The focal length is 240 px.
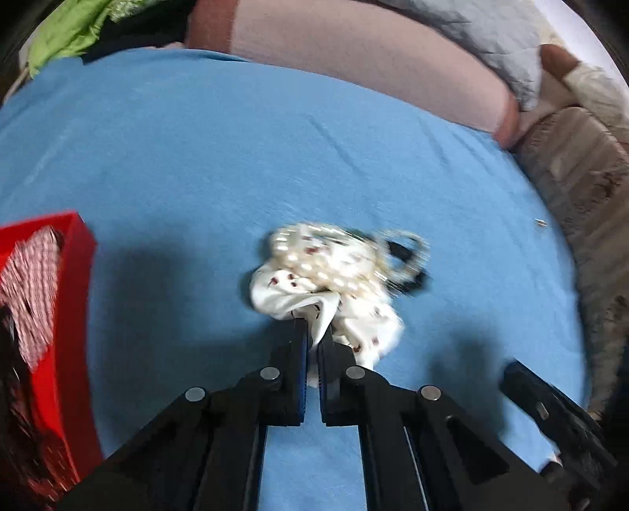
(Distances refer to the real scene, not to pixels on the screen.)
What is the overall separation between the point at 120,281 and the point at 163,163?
100 millimetres

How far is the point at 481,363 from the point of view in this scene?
16.0 cm

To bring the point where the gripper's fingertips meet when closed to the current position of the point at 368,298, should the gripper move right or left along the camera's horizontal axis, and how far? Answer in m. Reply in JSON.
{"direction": "right", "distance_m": 0.030}

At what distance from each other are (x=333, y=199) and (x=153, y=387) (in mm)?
178

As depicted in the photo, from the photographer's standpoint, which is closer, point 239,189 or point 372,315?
point 372,315

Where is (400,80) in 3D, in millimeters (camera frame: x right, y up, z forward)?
(166, 348, 342)

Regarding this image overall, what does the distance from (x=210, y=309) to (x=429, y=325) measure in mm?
150

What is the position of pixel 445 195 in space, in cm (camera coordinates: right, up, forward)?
(15.1, 7.6, 23.8)

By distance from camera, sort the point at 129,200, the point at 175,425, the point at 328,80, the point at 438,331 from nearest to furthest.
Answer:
the point at 175,425, the point at 129,200, the point at 438,331, the point at 328,80

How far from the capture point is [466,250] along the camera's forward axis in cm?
21.2

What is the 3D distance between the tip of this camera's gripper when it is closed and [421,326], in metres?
0.085

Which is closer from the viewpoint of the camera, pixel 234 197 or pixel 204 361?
pixel 204 361

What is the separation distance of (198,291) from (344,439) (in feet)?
0.395

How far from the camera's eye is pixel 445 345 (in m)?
0.158

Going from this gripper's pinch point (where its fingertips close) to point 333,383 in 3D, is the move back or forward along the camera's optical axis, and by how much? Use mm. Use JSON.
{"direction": "back", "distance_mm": 57}

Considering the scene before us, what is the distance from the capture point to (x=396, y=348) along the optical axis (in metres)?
0.147

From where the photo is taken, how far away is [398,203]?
0.676ft

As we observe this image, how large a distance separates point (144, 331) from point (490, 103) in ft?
2.300

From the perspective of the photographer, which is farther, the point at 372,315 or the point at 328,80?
the point at 328,80

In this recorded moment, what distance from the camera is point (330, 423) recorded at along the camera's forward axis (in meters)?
0.064

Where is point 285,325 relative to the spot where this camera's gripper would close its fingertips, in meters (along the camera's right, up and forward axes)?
(-0.015, -0.001, 0.003)

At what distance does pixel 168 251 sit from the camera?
0.130 m

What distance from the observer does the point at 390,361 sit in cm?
14.2

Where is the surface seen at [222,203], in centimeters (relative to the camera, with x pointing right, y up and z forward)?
(-6.2, 4.1, 15.5)

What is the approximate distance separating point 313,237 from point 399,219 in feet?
0.340

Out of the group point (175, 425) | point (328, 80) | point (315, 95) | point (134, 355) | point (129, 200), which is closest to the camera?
point (175, 425)

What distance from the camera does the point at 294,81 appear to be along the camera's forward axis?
0.269 metres
